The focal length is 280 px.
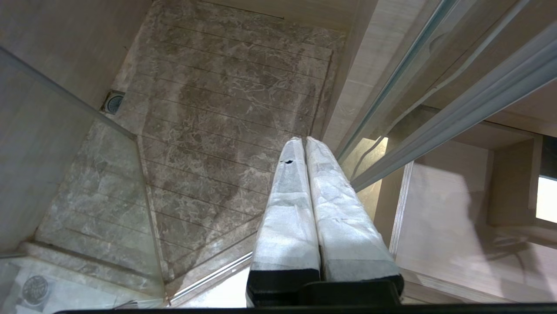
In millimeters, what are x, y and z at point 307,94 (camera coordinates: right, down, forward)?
(105, -241, 1031)

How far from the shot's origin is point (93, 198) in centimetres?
63.5

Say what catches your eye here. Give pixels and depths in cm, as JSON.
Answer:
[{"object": "shower floor", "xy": [209, 131], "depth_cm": 98.2}]

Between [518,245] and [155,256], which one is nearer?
[518,245]

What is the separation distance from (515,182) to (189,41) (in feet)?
3.597

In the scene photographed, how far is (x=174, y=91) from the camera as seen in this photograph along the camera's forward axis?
1.019 metres

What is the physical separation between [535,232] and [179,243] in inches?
36.28

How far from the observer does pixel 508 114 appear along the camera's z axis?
0.536 meters

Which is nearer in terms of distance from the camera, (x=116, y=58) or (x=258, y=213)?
(x=258, y=213)

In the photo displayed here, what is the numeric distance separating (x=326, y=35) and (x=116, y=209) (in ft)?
3.039

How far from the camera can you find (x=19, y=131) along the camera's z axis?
0.486 meters

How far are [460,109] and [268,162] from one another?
782 millimetres

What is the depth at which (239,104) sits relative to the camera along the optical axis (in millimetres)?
1014

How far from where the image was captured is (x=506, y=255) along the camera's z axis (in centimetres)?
69.4

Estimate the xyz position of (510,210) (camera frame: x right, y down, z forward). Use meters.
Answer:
(0.520, 0.109, 0.634)

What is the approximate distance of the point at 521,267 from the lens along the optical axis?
689 mm

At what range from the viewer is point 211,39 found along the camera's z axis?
3.555ft

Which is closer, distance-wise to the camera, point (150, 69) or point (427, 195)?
point (427, 195)
